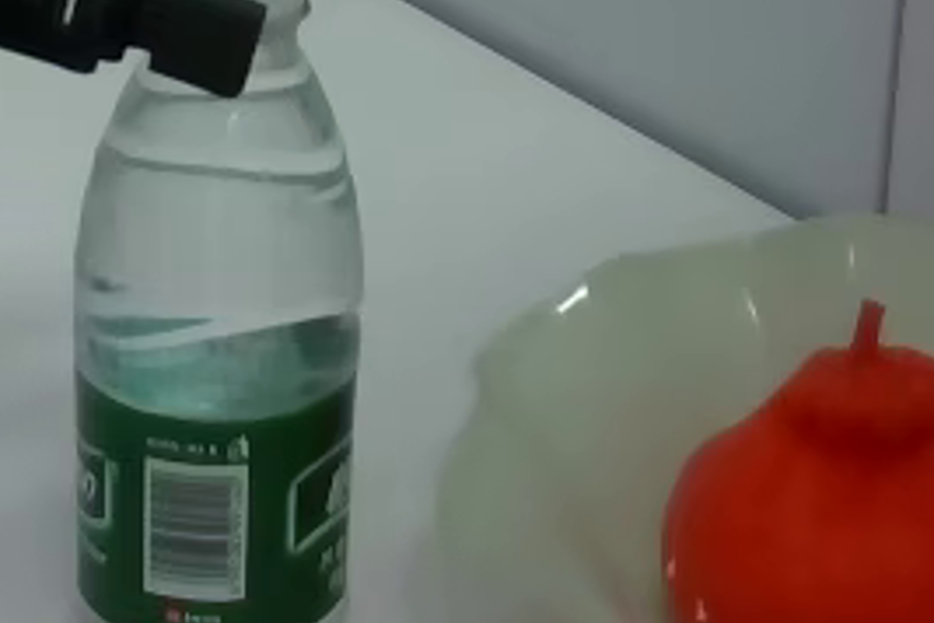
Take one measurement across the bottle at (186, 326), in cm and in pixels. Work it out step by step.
Actual size: about 5.8 cm
Edge pixels: (77, 325), (357, 328)
Size in the image = sqrt((357 - 77)^2 + (328 - 325)^2) = 280 px
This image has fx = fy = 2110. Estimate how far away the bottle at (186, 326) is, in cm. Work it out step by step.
Depth = focal length * actual size / size in the image = 2110 * 5.8 / 280 = 43.7 cm
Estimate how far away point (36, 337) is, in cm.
63.2
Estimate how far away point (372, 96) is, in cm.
80.1
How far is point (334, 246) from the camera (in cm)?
43.7
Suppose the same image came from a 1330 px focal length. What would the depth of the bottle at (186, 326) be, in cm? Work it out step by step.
Depth = focal length * actual size / size in the image = 1330 * 5.8 / 280 = 27.6 cm
